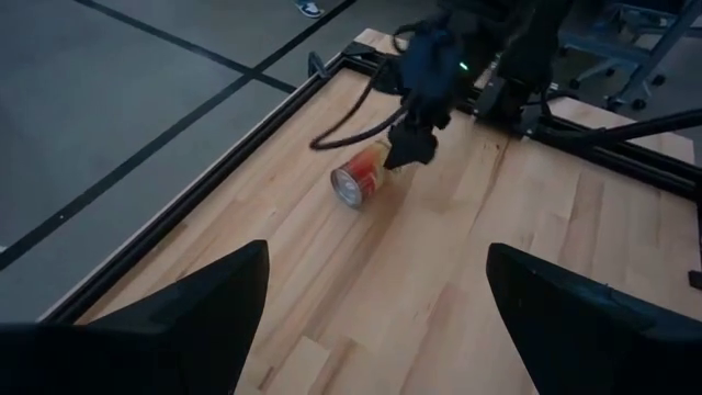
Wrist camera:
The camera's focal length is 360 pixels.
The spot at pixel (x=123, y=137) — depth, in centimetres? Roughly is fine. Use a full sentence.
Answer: The estimated depth of the spot at pixel (x=123, y=137) from the camera is 181 cm.
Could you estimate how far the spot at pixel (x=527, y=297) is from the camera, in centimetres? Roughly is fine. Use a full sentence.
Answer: The spot at pixel (x=527, y=297) lies at roughly 9 cm from the camera.
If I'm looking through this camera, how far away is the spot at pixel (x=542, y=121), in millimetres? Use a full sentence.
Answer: In camera coordinates, the spot at pixel (x=542, y=121) has a depth of 708 mm.
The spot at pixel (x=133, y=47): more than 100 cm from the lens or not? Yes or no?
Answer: yes
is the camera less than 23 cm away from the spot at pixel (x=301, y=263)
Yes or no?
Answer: no
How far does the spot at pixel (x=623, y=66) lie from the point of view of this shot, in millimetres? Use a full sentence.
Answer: The distance between the lens and the spot at pixel (x=623, y=66) is 2299 mm.
